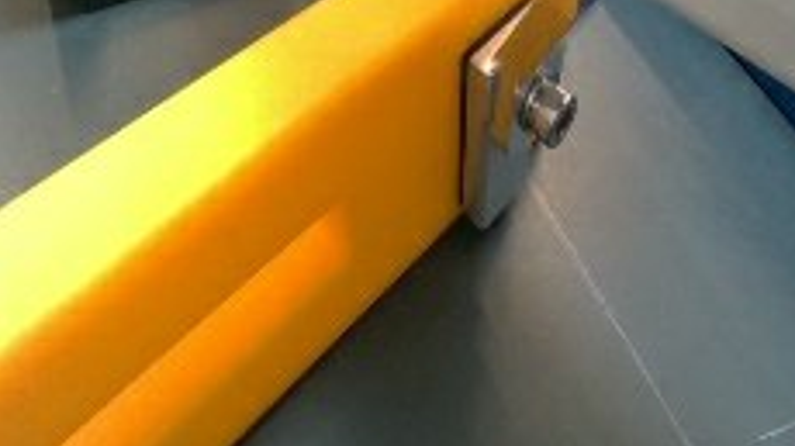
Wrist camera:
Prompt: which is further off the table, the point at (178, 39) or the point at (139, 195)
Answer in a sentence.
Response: The point at (139, 195) is higher.

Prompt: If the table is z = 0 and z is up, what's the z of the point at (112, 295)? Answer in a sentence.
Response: It's 4.5 cm up.

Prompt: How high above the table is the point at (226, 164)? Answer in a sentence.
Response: Its height is 4.7 cm.

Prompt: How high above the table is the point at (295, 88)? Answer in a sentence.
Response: It's 4.7 cm up.

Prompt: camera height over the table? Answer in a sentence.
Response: The camera is at 11.7 cm.

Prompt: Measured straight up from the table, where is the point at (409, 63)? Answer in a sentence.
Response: Its height is 4.5 cm.

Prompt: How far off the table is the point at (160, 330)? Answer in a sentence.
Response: It's 3.4 cm up.

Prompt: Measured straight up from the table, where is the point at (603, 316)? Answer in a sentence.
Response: It's 0.0 cm up.

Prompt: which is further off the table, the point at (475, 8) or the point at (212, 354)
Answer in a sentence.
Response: The point at (475, 8) is higher.

